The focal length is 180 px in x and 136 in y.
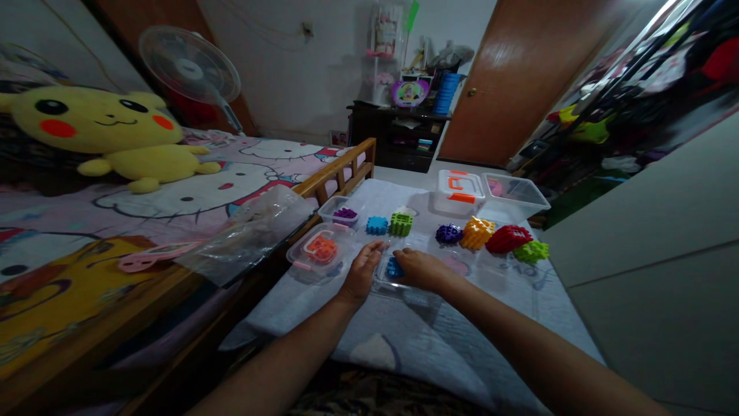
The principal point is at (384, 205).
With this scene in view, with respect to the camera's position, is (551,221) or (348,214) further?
(551,221)

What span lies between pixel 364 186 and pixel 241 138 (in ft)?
3.633

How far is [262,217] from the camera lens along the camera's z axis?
408 mm

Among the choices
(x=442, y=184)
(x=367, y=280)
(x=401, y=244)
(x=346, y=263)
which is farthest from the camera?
(x=442, y=184)

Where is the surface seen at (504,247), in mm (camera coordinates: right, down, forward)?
(293, 137, 439)

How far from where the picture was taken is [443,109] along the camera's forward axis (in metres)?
1.609

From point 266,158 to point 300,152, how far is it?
18.5 cm

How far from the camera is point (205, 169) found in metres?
0.814

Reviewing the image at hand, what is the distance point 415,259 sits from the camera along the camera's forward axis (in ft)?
1.062

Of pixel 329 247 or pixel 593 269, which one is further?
pixel 593 269

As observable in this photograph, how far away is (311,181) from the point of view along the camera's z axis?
1.824 ft

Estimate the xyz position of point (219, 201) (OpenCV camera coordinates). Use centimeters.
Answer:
(-62.2, -1.9, 67.4)

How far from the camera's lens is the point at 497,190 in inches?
49.25

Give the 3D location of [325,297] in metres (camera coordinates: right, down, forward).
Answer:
(-0.114, 0.237, 0.348)

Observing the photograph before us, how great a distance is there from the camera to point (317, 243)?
389 millimetres

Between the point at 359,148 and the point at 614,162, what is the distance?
4.496ft

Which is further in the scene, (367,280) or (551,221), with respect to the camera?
(551,221)

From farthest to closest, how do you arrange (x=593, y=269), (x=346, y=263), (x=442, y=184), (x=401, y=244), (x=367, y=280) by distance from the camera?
(x=593, y=269), (x=442, y=184), (x=401, y=244), (x=346, y=263), (x=367, y=280)

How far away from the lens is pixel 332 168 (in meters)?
0.658

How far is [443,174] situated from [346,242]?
43.1 centimetres

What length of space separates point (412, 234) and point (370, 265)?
0.216 meters

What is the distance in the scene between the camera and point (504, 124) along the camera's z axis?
189.7 centimetres

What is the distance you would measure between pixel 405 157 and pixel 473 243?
1.612 m
